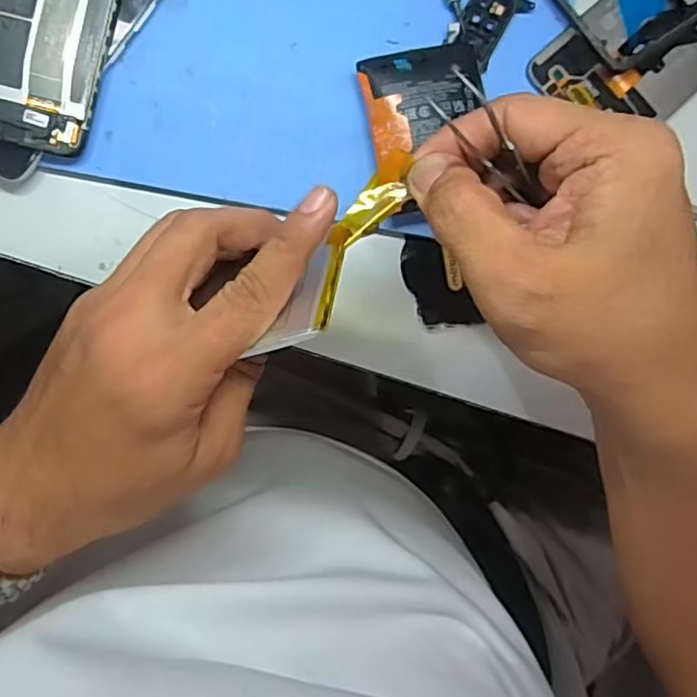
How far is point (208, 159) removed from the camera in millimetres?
327

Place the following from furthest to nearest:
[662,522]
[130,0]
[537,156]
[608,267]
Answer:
1. [130,0]
2. [662,522]
3. [537,156]
4. [608,267]

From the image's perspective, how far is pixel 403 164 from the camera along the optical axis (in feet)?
0.791

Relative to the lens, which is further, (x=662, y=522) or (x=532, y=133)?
(x=662, y=522)

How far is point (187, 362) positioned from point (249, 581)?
131 millimetres

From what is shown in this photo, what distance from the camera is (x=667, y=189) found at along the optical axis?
0.678ft

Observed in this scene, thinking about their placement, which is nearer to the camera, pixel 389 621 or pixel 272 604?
pixel 272 604

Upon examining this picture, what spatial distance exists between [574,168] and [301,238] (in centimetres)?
9.4

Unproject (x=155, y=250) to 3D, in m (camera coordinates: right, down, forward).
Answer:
(-0.071, -0.036, 0.221)

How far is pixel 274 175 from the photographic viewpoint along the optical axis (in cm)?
33.4

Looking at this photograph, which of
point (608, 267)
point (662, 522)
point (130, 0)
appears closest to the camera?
point (608, 267)

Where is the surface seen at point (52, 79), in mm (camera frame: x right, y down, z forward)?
(-154, -140, 298)

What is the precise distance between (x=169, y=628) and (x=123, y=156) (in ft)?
0.740

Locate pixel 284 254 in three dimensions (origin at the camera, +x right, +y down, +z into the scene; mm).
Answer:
(-23, -34, 220)

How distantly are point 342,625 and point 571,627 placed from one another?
0.288 m

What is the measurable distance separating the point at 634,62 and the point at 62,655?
0.380 metres

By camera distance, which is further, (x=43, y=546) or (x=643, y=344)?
(x=43, y=546)

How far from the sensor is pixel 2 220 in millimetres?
321

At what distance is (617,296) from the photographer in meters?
0.204

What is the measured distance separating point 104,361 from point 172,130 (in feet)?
0.551

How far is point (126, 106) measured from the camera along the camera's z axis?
31.6 cm

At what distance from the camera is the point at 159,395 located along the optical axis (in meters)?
0.205

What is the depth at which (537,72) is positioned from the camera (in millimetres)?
342
